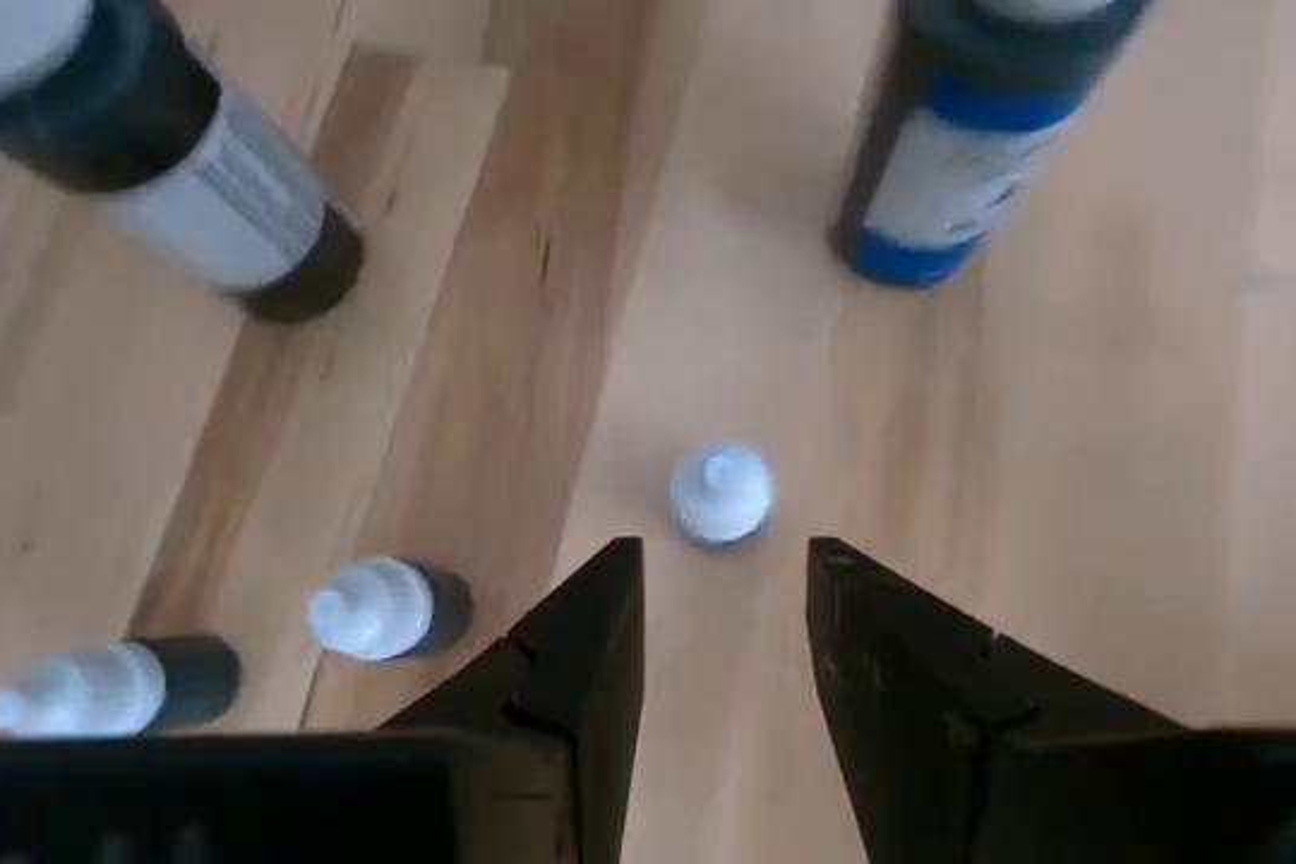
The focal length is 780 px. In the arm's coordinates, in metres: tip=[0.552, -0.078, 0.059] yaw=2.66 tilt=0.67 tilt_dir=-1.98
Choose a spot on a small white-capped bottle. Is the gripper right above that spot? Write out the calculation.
Small white-capped bottle: pixel (721, 490)
Going straight down, the gripper lands at: (725, 602)
Gap right in the picture: about -0.002 m
Gap up in the picture: about 0.014 m
Picture right, in the arm's axes = (cos(yaw), sin(yaw)) = (cos(2.66), sin(2.66)) = (-0.886, 0.463)
Picture up, in the arm's axes = (-sin(yaw), cos(yaw)) = (-0.463, -0.886)
Move = gap right * picture right + gap up * picture up = -0.002 * (-0.886, 0.463) + 0.014 * (-0.463, -0.886) = (-0.005, -0.013) m
Target = tip + move = (0.552, -0.078) + (-0.005, -0.013) = (0.547, -0.091) m
Length of the move = sqrt((-0.005)^2 + (-0.013)^2) = 0.014 m
Lined up (within 0.02 m)? 0.014 < 0.02, so yes
